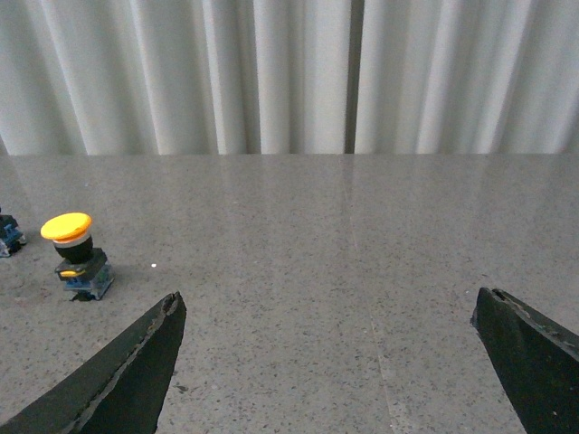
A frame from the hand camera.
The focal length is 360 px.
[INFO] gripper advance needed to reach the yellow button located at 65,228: 19 cm.
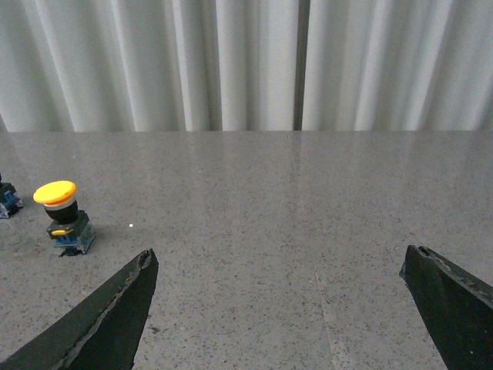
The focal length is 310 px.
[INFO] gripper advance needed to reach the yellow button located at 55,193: 19 cm.
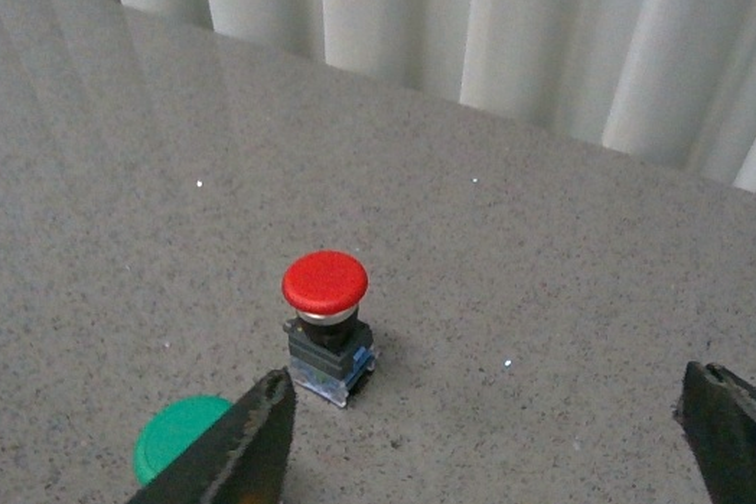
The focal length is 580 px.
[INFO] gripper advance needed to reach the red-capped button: 14 cm.
